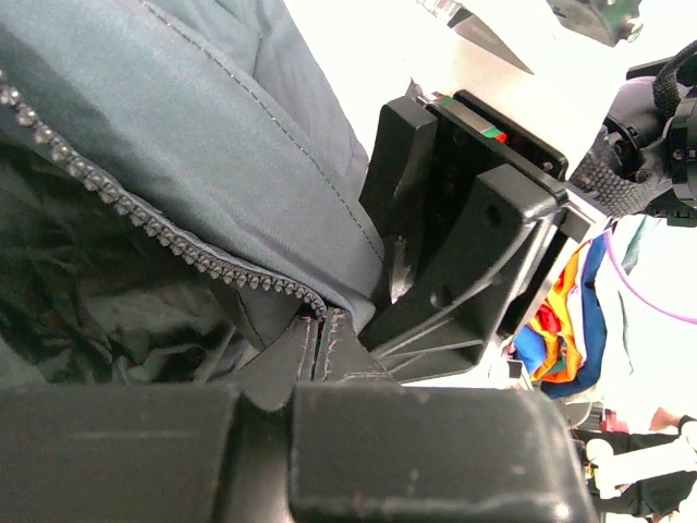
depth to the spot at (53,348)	170 mm
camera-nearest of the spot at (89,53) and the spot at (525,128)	the spot at (89,53)
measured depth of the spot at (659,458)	780 mm
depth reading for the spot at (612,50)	110 mm
